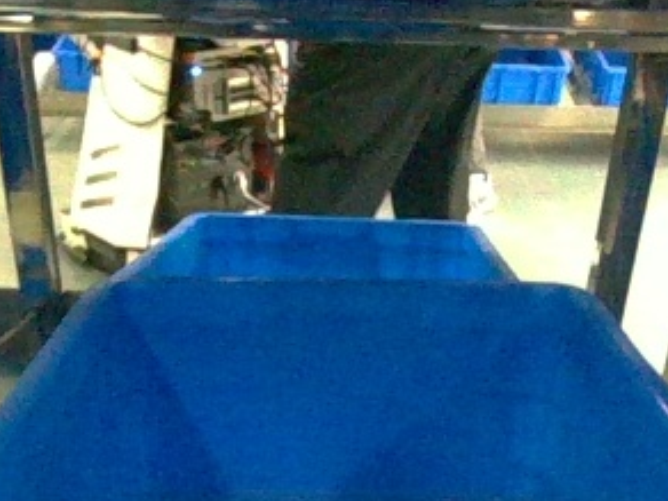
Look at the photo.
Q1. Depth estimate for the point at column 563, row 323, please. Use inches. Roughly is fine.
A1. 24 in.

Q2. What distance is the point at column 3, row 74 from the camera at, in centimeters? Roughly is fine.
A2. 97 cm.

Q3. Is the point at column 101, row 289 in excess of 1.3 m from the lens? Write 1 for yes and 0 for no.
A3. 0

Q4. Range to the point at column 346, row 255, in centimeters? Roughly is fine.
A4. 106 cm.

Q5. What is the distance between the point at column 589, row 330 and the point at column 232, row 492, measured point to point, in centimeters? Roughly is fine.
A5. 27 cm.

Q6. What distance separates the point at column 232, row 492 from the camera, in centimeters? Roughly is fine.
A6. 65 cm.

